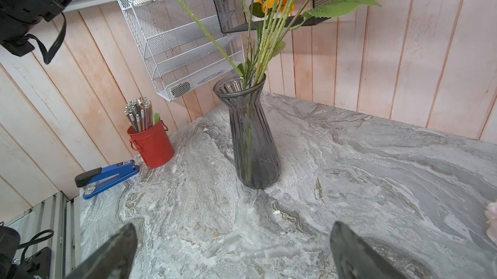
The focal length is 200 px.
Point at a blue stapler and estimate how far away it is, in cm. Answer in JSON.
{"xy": [98, 179], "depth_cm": 54.0}
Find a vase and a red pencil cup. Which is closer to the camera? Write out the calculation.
Vase: pixel (257, 160), depth ≈ 38.8 cm
Red pencil cup: pixel (151, 143), depth ≈ 54.7 cm
Compare the depths: 38.8 < 54.7
Answer: vase
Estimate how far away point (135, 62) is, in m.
0.655
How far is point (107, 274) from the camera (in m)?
0.074
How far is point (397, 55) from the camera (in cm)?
44.3
